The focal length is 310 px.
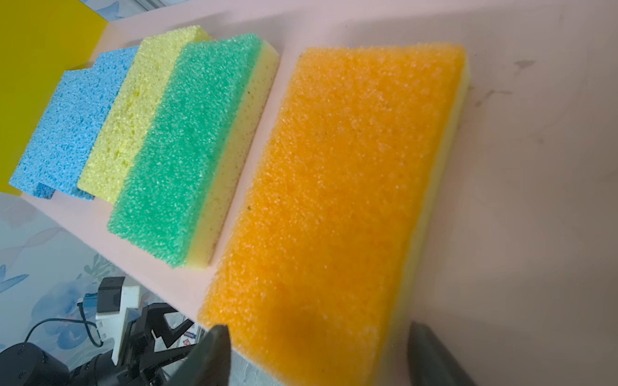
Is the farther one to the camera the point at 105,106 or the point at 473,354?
the point at 105,106

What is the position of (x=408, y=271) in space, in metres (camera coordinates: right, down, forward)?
(0.031, 0.022, 0.098)

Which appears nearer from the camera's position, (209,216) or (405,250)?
(405,250)

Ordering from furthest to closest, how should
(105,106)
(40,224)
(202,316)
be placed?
(40,224)
(105,106)
(202,316)

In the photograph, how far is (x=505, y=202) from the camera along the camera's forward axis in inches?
3.80

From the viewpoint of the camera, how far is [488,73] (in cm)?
10.8

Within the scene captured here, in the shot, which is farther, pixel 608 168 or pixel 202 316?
pixel 202 316

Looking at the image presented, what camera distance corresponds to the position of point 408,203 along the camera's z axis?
9.5cm

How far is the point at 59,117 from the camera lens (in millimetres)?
303

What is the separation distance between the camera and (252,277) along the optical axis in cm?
11.9

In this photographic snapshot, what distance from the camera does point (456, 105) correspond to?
103mm

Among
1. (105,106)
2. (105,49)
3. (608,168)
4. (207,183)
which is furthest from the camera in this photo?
(105,49)

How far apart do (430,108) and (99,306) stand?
0.431m

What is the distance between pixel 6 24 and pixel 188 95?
265 millimetres

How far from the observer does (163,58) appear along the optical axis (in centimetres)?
21.9

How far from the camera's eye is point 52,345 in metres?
0.720

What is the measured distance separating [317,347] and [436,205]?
0.058 meters

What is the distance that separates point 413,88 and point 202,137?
0.106 meters

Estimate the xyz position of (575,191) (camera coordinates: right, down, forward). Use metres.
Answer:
(0.076, -0.001, 0.087)

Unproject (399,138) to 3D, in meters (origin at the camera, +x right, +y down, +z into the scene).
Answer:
(0.030, -0.017, 0.102)

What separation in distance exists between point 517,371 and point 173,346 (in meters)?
0.515

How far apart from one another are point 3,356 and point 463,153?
48.7cm

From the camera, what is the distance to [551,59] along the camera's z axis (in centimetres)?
9.8
